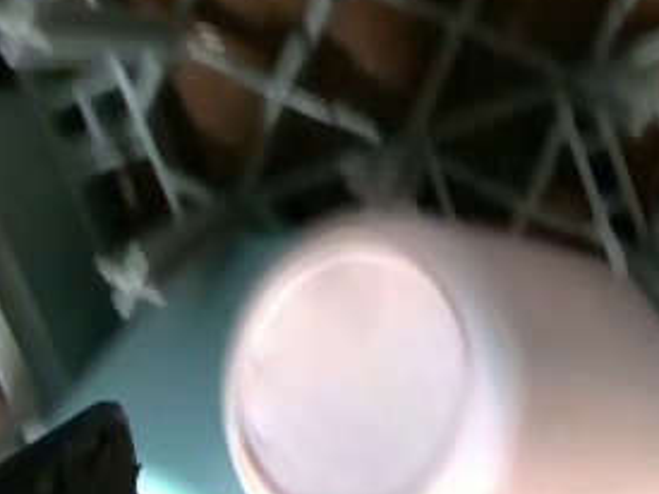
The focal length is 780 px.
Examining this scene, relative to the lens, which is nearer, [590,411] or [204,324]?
[590,411]

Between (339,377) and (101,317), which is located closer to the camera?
(339,377)

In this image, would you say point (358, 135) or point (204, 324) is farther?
point (358, 135)

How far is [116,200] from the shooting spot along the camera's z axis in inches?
9.76

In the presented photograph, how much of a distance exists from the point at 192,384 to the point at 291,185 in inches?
3.23

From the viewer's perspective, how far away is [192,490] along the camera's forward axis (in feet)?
0.48

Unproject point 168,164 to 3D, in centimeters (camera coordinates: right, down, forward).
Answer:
(-4.6, -2.5, 23.2)

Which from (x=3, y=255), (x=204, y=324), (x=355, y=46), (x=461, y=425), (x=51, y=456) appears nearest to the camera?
(x=51, y=456)

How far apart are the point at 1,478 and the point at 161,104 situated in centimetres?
17.3

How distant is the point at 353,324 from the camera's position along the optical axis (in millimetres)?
123

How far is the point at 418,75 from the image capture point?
0.720 feet

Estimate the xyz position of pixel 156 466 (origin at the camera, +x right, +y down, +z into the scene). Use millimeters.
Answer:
(-31, 40, 149)

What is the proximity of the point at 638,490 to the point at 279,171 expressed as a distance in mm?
130

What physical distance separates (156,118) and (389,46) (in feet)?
0.23

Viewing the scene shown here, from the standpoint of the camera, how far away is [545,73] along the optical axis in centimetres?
20.9

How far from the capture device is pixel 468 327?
11.8 centimetres

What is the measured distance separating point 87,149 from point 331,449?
0.14 metres

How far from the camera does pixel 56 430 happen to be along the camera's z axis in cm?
8.8

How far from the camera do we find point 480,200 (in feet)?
0.72

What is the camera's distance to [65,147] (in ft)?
0.77

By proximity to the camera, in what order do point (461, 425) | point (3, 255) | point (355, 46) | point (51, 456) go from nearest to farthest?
point (51, 456)
point (461, 425)
point (3, 255)
point (355, 46)

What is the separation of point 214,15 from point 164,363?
0.11 metres

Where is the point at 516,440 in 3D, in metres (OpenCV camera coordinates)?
(0.029, 0.030, 0.120)
